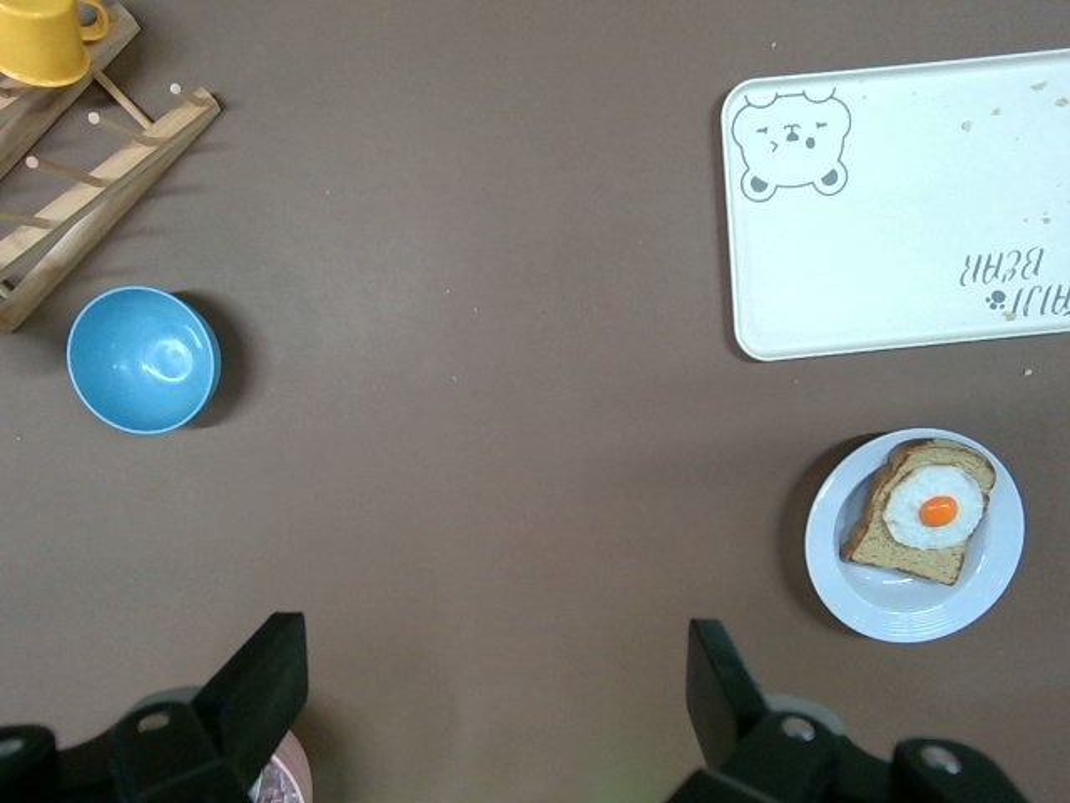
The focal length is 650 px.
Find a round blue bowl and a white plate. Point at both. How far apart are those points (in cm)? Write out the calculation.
Round blue bowl: pixel (142, 352), depth ≈ 62.9 cm
White plate: pixel (890, 606), depth ≈ 65.7 cm
Offset across the image ≈ 78.9 cm
Depth offset = 65.7 - 62.9 = 2.8 cm
Total distance = sqrt(offset across the image^2 + depth offset^2) = sqrt(78.9^2 + 2.8^2) = 78.9 cm
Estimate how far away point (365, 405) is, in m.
0.651
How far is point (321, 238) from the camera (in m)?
0.632
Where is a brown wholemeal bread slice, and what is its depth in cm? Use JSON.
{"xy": [871, 544], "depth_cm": 64.2}
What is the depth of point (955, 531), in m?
0.623
